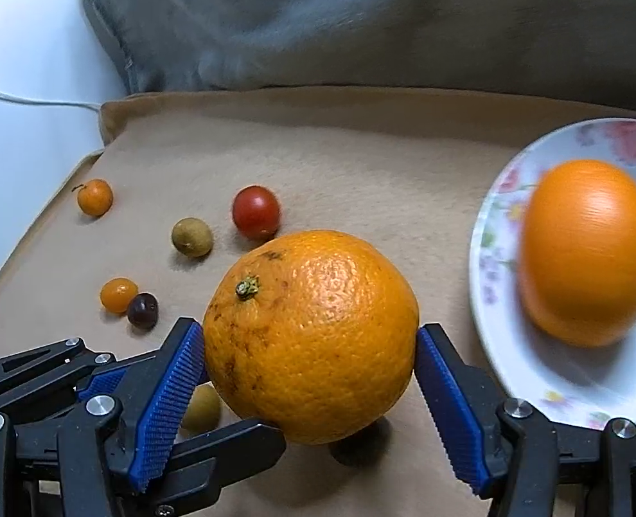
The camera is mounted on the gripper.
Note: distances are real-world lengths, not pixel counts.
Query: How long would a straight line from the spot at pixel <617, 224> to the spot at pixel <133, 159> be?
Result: 40.6cm
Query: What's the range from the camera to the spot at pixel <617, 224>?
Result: 10.8cm
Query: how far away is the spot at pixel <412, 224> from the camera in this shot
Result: 21.4cm
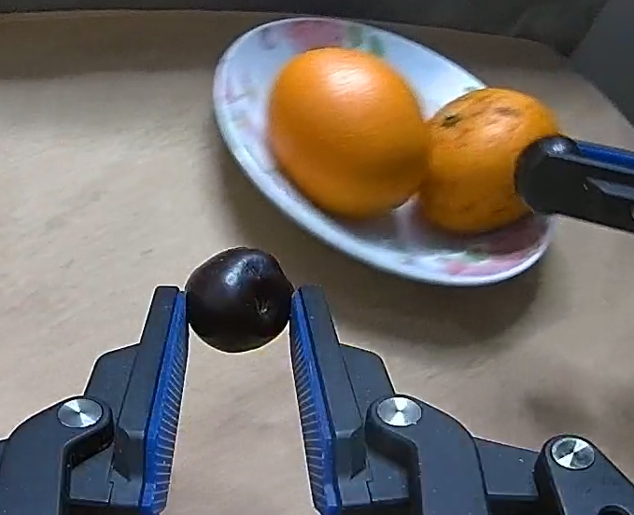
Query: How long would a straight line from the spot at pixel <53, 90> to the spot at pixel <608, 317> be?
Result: 30.4cm
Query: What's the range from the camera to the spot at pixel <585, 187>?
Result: 16.3cm
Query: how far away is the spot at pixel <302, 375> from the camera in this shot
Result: 10.1cm
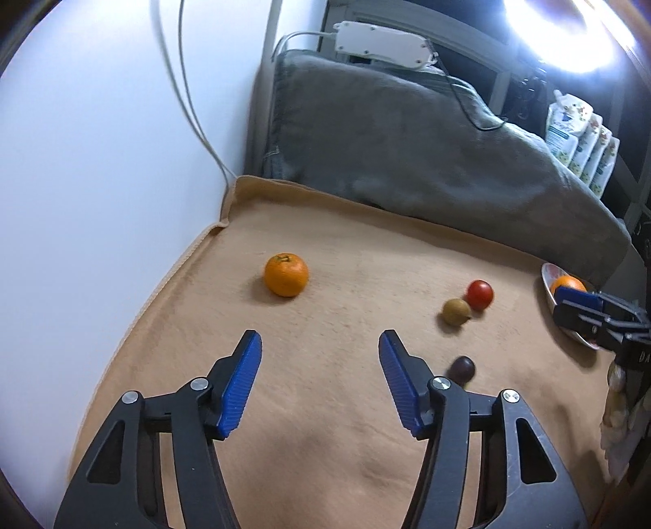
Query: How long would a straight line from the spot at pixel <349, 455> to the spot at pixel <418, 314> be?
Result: 13.9cm
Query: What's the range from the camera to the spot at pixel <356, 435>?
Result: 13.0cm
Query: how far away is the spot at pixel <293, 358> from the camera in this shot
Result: 16.5cm
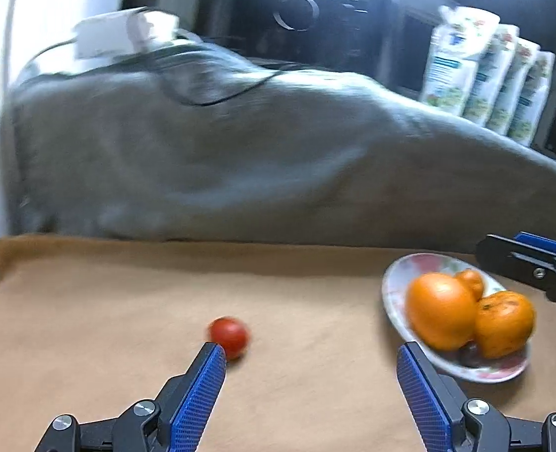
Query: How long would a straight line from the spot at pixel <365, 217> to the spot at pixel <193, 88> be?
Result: 21.3cm
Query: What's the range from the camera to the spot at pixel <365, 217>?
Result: 31.2cm
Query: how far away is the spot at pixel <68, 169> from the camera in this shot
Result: 27.4cm
